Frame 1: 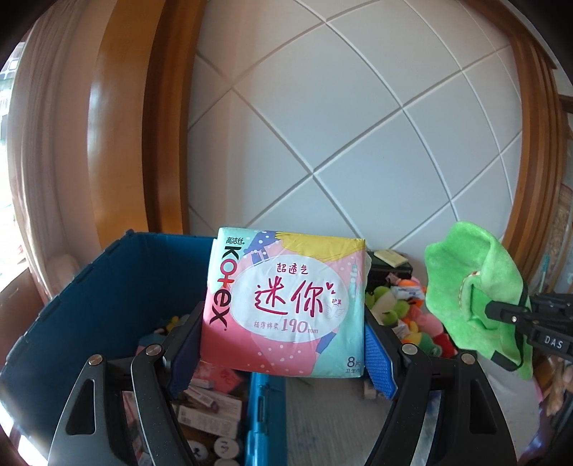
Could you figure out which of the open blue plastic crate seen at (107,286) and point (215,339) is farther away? open blue plastic crate seen at (107,286)
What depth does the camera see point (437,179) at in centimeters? 69.4
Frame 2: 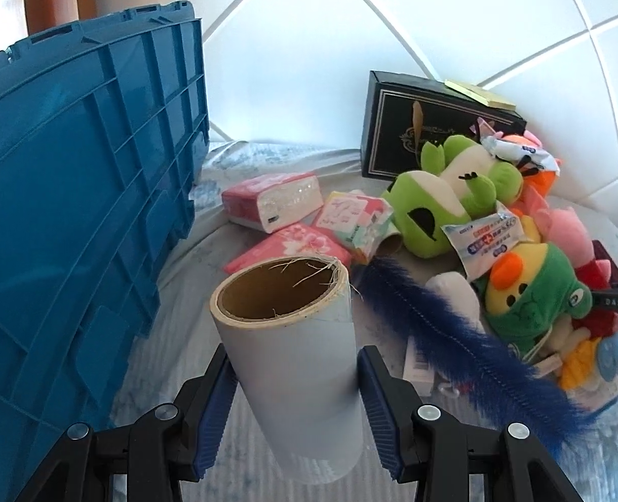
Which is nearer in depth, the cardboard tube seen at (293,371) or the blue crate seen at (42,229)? cardboard tube
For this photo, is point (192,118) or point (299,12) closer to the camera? point (192,118)
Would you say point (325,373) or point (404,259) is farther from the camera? point (404,259)
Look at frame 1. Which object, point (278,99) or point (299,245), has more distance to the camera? point (278,99)
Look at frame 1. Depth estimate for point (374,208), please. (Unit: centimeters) 76.7
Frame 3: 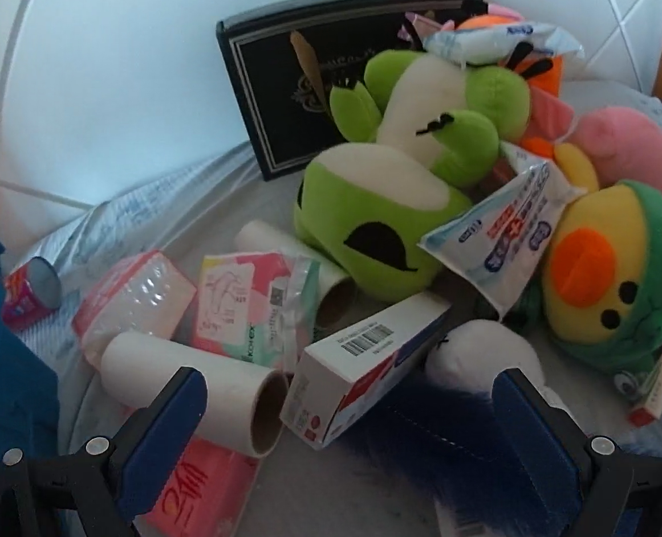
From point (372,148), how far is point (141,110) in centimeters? 35.6
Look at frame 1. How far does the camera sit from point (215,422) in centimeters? 27.8
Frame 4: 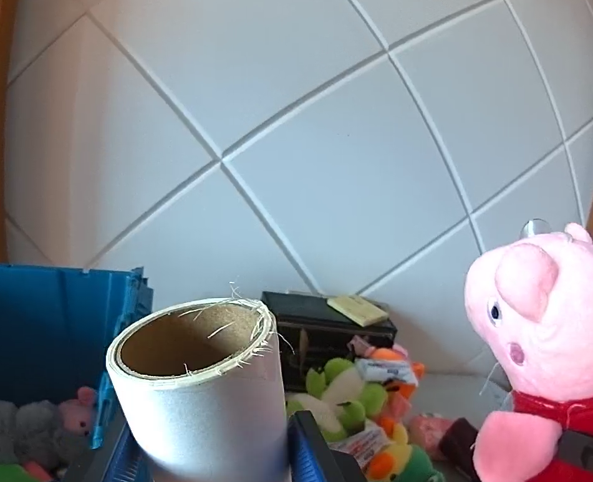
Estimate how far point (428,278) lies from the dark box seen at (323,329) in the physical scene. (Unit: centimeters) 34.4
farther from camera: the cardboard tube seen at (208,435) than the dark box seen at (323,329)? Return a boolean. False
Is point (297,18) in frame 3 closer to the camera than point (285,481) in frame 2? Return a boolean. False
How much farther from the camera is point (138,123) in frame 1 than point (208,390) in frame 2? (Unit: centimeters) 43.0
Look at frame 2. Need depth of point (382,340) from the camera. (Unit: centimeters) 32.7
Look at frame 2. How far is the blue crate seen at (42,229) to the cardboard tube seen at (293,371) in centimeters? 13.7
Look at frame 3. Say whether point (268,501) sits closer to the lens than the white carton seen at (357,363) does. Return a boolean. False
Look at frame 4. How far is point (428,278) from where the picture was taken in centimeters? 93.3
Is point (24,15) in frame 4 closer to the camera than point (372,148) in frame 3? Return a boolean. False
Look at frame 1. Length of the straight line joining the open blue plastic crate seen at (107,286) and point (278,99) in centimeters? 73.9
